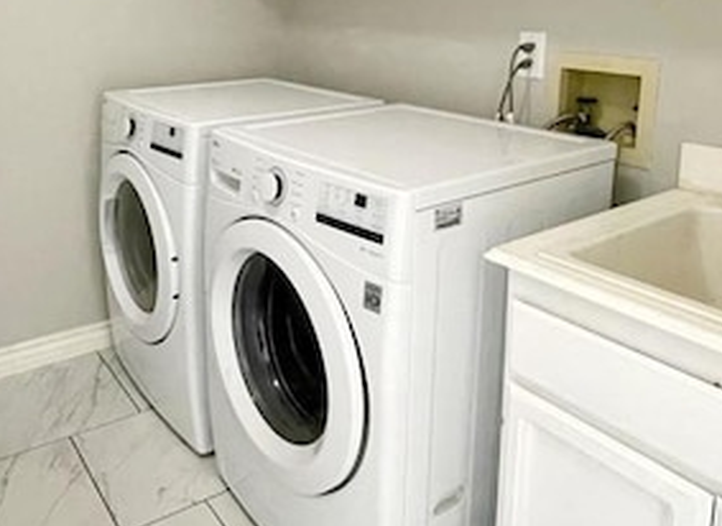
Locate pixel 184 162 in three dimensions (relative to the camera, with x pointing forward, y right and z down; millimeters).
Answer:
(1761, -442, -257)

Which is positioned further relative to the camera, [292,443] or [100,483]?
[100,483]

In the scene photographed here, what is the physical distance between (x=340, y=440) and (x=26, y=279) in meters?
1.49

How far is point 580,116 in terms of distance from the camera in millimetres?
1781

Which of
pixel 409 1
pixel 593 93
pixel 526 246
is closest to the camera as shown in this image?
pixel 526 246

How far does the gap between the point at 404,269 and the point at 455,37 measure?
104cm

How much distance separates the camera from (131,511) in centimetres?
190

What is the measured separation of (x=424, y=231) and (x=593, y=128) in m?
0.75

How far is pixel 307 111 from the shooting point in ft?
6.42

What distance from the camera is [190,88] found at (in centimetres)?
236

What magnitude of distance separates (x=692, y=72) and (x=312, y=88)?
1323 millimetres

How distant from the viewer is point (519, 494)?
4.33 ft

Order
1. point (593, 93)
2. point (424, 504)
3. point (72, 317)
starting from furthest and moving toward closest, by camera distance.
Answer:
point (72, 317) → point (593, 93) → point (424, 504)

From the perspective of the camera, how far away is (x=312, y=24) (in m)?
2.56

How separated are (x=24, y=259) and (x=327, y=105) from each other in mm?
1169

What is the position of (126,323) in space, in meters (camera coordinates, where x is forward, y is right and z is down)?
(2.28, -0.74, 0.18)

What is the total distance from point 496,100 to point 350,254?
874 mm

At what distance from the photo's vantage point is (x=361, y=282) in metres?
1.30

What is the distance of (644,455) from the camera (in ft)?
3.62

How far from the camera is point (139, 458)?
2.10 meters

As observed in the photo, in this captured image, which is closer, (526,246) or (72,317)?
(526,246)

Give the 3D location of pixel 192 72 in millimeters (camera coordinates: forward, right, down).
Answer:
(2537, -620, -701)
